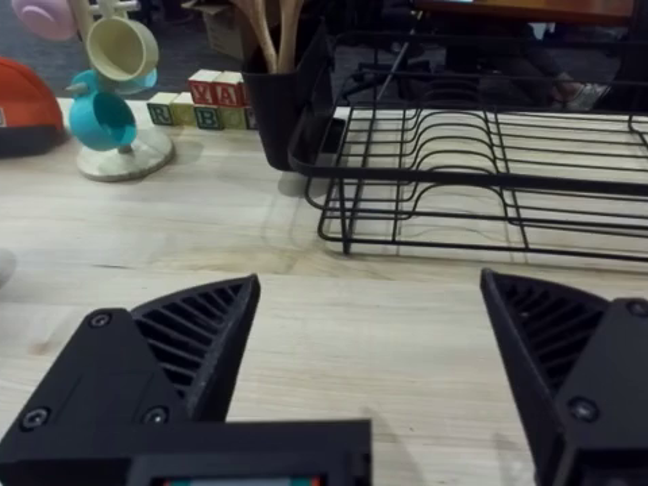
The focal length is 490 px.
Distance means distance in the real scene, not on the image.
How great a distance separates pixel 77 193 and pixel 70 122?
0.075 metres

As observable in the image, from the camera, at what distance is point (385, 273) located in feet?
1.337

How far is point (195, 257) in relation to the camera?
43.5cm

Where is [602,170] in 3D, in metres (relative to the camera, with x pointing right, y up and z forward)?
(0.297, 0.077, 0.504)

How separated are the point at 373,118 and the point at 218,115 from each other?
0.614 feet

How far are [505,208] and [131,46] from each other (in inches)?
15.12

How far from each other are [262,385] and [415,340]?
110mm

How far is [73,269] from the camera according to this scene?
0.431 meters

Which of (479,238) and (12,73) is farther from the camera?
(12,73)

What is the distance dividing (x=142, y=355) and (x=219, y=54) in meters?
3.801

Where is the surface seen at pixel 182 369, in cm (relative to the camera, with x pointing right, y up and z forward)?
(-3.9, -3.5, 14.0)

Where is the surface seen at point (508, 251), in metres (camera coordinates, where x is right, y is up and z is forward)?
(0.160, -0.008, 0.417)

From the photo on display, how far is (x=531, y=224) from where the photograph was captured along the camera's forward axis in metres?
0.443

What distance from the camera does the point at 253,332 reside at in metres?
0.368

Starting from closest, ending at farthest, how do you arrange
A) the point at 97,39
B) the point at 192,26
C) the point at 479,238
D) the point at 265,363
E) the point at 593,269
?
the point at 265,363, the point at 593,269, the point at 479,238, the point at 97,39, the point at 192,26

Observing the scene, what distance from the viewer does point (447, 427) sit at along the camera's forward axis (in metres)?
0.302

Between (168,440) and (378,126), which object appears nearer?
(168,440)

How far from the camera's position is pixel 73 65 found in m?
3.374

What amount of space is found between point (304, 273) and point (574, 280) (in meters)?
0.221

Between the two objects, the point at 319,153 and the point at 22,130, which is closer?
the point at 319,153

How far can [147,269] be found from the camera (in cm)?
42.6

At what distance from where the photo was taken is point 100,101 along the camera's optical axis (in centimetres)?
48.6

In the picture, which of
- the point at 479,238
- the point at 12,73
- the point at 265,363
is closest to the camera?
the point at 265,363
